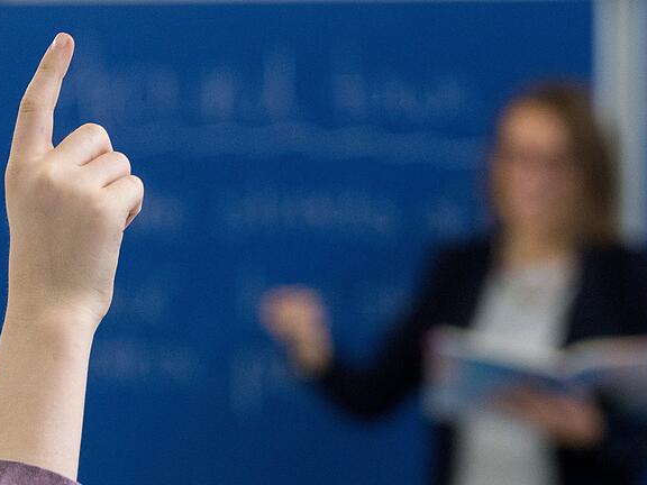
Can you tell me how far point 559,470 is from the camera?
13.7 feet

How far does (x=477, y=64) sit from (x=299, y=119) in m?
0.40

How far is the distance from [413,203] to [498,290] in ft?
2.56

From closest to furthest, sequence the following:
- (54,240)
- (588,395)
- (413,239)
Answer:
(54,240), (588,395), (413,239)

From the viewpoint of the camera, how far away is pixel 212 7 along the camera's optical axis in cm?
520

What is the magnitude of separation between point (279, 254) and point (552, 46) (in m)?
0.74

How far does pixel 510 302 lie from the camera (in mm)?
4339

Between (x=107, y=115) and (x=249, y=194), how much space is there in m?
0.36

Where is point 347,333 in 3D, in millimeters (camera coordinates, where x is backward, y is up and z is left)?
(-5203, -197, -52)

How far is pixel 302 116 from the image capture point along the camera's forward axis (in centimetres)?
520

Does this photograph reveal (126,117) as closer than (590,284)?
No

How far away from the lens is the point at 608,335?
13.6 ft

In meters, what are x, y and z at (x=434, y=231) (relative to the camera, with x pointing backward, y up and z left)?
(-5.14, 0.02, -0.24)

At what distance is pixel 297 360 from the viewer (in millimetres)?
4899

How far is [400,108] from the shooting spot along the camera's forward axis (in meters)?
5.17

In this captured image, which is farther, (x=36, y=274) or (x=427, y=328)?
(x=427, y=328)

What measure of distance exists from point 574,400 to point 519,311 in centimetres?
32

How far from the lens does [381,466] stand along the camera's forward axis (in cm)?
517

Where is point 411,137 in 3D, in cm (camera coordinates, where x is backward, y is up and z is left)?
(-517, 22, -19)

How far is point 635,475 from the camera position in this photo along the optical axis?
4.24 meters

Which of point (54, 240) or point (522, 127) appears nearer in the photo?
point (54, 240)

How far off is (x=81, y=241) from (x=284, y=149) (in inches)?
155

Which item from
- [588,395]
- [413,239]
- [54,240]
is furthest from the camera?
[413,239]
